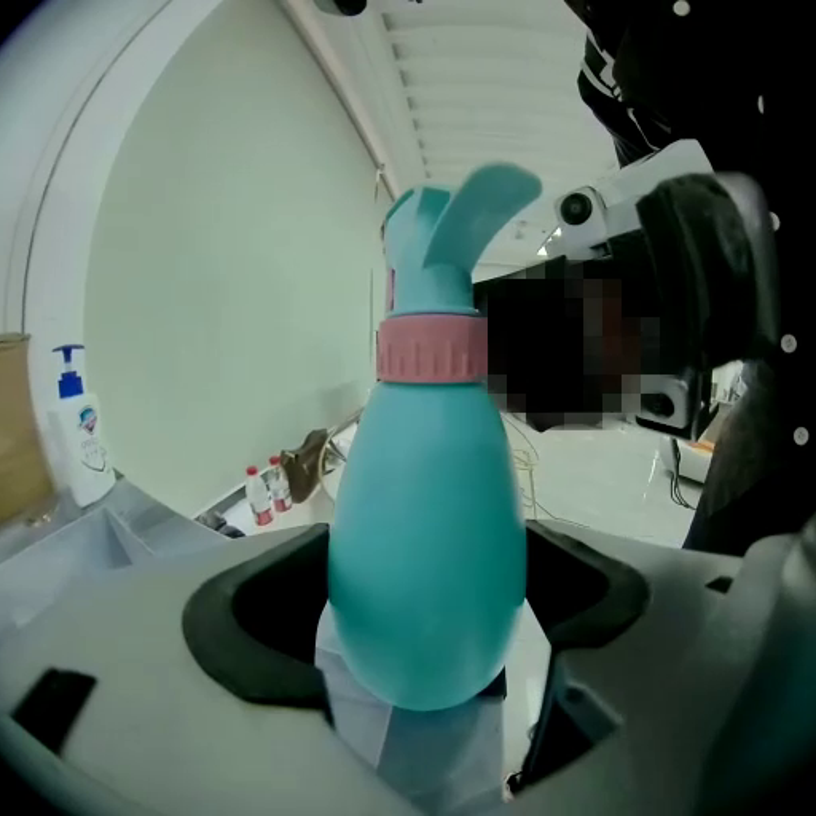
How far does the pink collar at (431, 348) lie from the point of view of this shot? Reply in plain English. Answer: Around 3.0 inches.
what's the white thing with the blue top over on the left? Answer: it's a pump bottle, like the kind used for hand soap.
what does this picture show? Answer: a wide-angle view of a gripper holding a spray bottle upright in a bright indoor room, with a person in dark clothes off to the right.
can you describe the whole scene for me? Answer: a teal spray bottle with a pink ring is held between the dark pads of a gripper, with a second device reaching in from the right next to someone in dark clothes. behind it there's a pale green wall, a shiny light floor and a white ceiling. on the left are a white pump bottle with a blue top and a brown box, and a couple of red-capped bottles sit further back.
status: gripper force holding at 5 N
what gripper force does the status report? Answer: it reports 5 N.
